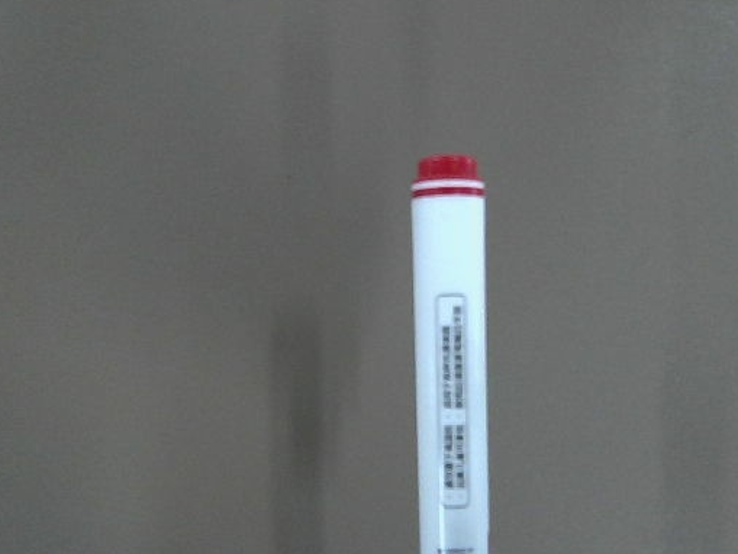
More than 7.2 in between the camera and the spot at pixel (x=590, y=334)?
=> Yep
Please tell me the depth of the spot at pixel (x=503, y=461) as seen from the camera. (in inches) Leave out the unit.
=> 9.7
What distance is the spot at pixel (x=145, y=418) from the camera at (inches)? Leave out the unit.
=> 10.1
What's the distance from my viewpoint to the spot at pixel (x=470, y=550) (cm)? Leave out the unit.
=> 13.9
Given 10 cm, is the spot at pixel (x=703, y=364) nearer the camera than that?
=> Nope
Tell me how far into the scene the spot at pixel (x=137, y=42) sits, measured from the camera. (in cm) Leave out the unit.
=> 25.7
